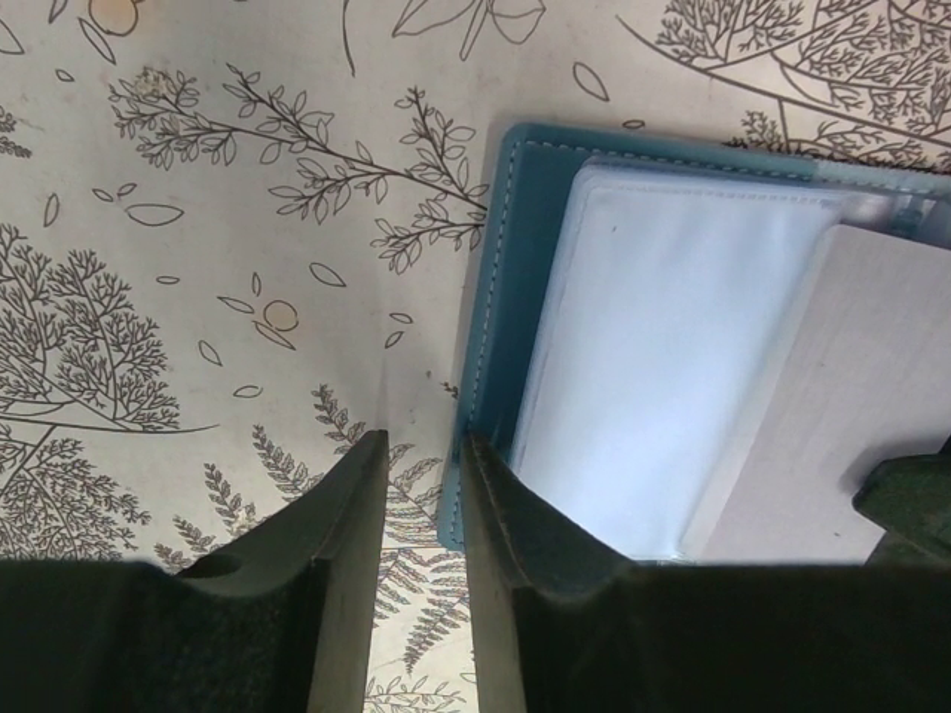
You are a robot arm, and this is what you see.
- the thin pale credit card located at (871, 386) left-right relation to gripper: right
